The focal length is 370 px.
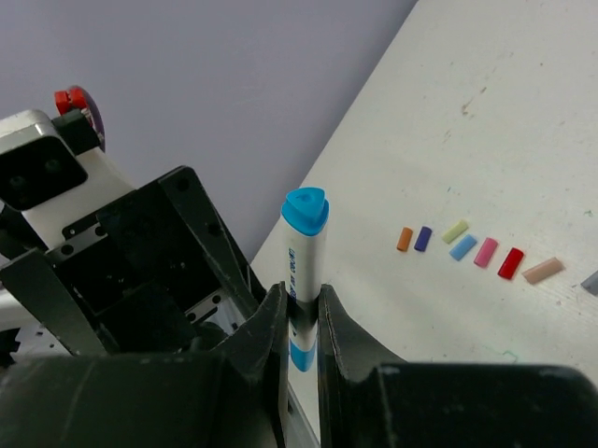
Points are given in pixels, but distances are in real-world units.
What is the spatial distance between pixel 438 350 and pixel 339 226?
0.923ft

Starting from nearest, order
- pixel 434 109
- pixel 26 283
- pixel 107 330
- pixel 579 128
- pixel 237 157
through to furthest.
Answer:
pixel 26 283, pixel 107 330, pixel 579 128, pixel 434 109, pixel 237 157

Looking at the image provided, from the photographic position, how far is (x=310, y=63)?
29.24 inches

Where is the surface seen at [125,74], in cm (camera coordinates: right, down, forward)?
(-31.1, -26.8, 62.6)

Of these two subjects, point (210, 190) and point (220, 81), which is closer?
point (220, 81)

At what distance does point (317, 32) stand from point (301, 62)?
0.213 feet

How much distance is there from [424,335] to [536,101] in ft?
0.982

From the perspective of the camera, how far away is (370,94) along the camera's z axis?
72.7 centimetres

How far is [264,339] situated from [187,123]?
67.9 cm

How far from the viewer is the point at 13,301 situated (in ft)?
1.143

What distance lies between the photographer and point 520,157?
40.6cm

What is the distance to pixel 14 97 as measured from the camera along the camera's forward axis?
0.580m

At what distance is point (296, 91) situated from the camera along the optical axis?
2.472ft

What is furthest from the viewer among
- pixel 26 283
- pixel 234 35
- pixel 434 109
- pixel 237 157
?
pixel 237 157

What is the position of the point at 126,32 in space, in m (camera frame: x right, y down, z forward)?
(-0.299, -0.329, 0.605)

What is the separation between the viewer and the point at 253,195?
800 mm

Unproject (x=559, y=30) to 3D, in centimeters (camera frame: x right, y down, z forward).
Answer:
(30.6, -24.2, 44.0)

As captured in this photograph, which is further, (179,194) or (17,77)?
(17,77)

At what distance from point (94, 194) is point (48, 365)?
204 millimetres

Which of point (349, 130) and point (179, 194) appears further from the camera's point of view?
point (349, 130)

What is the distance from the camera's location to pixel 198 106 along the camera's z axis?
69.1cm

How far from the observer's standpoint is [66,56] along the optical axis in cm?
58.6

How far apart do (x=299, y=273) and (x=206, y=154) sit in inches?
26.12
